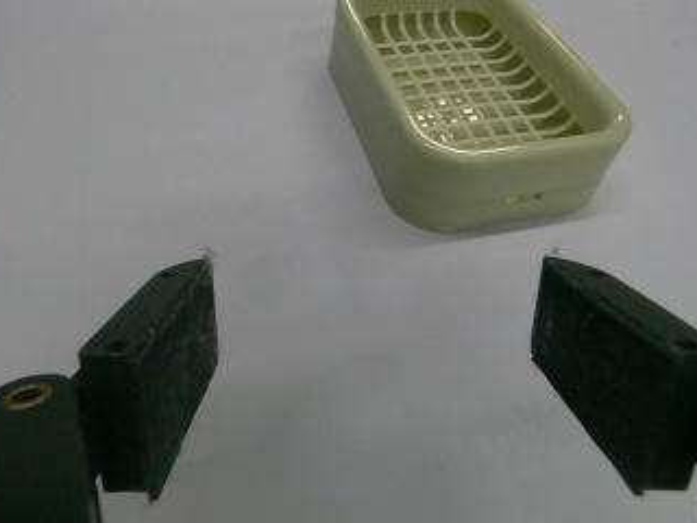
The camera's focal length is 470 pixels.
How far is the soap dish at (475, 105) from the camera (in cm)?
17.2
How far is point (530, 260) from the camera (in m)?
0.165
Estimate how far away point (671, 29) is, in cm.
26.8
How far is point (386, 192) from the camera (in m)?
0.177
